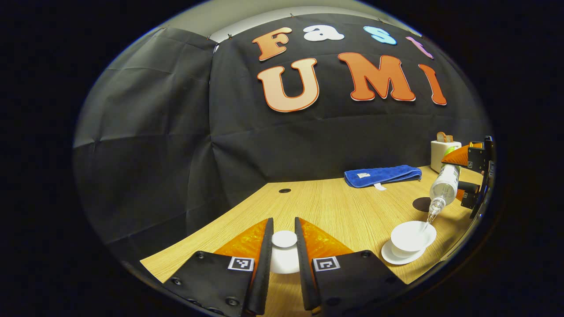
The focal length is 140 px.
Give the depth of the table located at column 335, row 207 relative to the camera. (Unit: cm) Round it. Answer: 40 cm
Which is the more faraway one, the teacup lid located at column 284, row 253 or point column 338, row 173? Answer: point column 338, row 173
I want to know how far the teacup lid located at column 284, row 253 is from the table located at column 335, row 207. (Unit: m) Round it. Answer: 0.36 m
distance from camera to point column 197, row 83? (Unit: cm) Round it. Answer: 53 cm
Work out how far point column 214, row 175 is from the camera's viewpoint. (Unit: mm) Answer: 664 mm
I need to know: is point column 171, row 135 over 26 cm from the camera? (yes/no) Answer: yes
